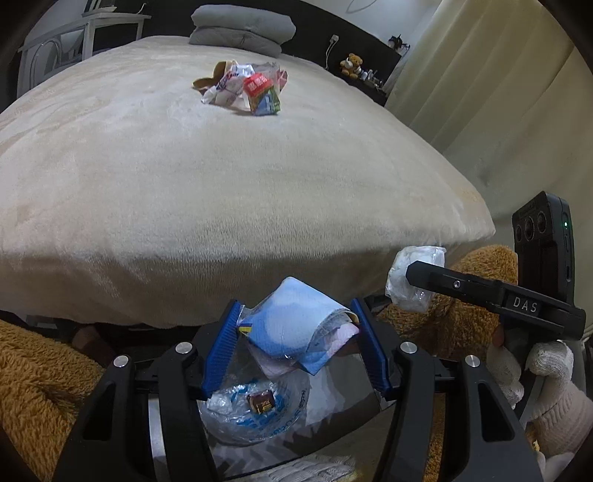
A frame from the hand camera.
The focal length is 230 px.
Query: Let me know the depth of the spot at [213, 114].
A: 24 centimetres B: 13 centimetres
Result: A
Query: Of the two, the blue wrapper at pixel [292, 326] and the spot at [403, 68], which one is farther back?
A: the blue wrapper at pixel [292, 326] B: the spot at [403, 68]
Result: B
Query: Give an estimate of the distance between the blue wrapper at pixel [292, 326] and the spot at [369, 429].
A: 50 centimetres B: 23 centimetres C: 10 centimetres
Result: A
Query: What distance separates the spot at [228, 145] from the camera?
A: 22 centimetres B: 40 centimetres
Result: A
